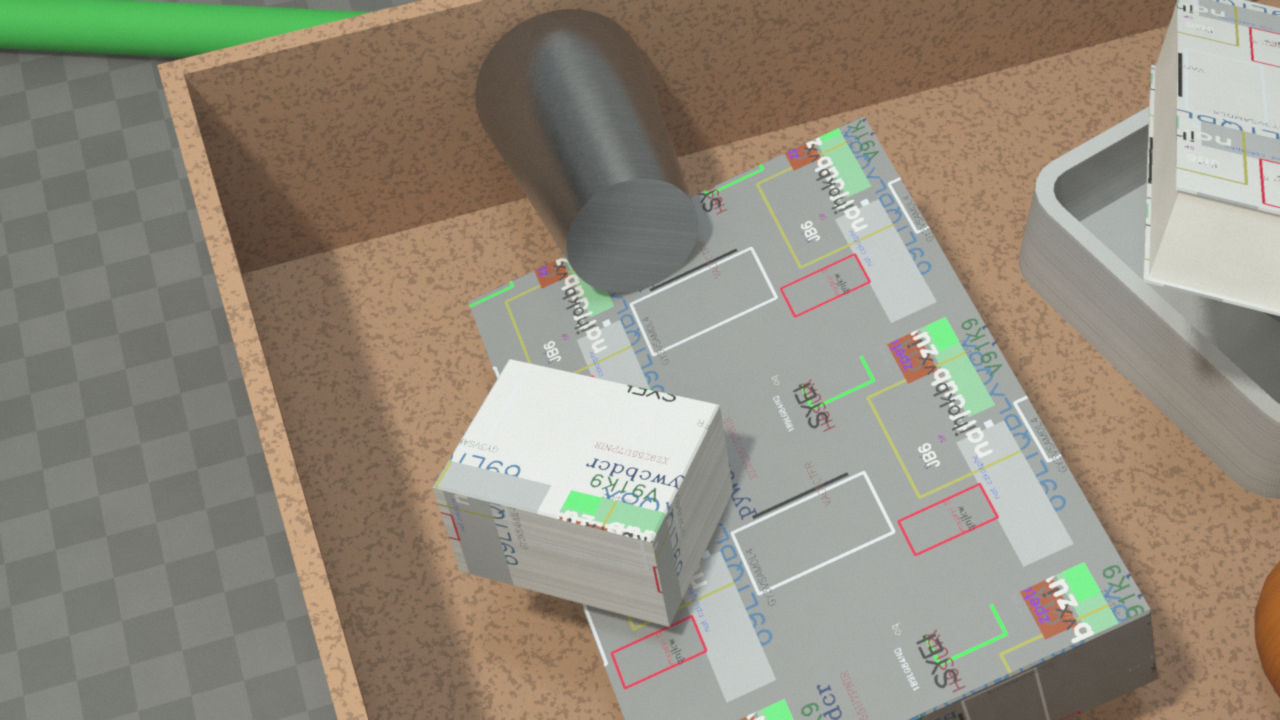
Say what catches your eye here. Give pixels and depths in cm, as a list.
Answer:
- cup [589,147]: 67.2 cm

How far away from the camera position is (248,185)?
0.751 m

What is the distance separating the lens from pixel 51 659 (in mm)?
687

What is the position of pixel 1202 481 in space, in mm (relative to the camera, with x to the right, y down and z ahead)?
(216, 47, 722)

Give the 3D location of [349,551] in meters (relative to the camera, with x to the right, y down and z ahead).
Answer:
(-0.109, 0.072, 0.709)

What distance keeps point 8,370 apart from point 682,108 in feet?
0.981

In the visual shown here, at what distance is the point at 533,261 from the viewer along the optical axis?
2.596ft

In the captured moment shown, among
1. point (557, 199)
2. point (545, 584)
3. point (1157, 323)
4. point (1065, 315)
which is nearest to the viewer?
point (545, 584)

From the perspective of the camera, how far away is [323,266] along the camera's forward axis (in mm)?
791

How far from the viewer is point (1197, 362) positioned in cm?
70.5

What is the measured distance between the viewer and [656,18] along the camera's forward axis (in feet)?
2.478

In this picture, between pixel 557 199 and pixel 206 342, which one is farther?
pixel 206 342

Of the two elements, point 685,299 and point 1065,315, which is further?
point 1065,315

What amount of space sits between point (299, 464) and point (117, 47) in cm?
24.6

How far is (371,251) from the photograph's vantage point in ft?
2.611

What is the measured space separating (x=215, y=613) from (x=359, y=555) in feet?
0.186

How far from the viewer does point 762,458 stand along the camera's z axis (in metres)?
0.640

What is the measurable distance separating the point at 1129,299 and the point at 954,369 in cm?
12.2
